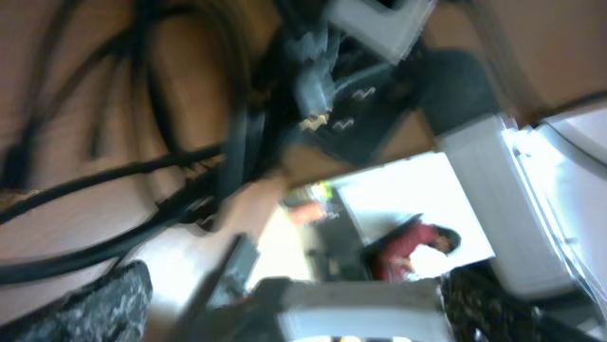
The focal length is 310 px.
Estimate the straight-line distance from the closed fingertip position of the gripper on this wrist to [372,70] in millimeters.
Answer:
128

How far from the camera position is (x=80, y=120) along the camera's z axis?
1.342 feet

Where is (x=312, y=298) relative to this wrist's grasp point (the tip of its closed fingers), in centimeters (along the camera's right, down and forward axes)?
(1.1, 12.9, 29.8)

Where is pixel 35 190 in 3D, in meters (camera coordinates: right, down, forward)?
(-0.298, 0.021, 0.338)

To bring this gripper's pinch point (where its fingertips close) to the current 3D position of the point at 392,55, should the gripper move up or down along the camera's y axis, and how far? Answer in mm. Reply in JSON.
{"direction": "up", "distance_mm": 102}

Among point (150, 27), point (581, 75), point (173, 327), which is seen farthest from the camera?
point (581, 75)

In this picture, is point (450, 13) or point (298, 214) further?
point (298, 214)

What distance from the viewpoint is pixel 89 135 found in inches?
16.27

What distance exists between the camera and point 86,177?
1.290ft

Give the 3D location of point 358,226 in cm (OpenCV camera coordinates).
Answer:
(47.4, 48.5, 272.3)

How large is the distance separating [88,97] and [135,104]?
0.08 meters

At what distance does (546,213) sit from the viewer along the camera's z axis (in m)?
0.27

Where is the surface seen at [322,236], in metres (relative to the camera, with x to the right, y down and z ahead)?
(0.173, 0.599, 2.866)

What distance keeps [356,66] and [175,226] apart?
1.400 feet

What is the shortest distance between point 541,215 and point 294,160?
0.70 metres

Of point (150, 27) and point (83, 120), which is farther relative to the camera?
point (150, 27)

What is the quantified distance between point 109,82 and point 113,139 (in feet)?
0.31

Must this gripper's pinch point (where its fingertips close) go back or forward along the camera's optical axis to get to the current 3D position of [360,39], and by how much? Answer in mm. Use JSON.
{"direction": "forward", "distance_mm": 86}

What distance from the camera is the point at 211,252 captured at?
1.807 feet

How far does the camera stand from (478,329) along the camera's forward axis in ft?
0.27

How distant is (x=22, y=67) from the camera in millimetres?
366

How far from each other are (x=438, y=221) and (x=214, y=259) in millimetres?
2325

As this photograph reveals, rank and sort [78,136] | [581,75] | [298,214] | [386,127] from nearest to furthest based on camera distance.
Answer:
[386,127]
[78,136]
[581,75]
[298,214]

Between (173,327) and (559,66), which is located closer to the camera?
(173,327)

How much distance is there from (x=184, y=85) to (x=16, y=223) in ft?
1.28

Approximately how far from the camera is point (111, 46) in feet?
1.61

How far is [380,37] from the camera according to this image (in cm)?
17.9
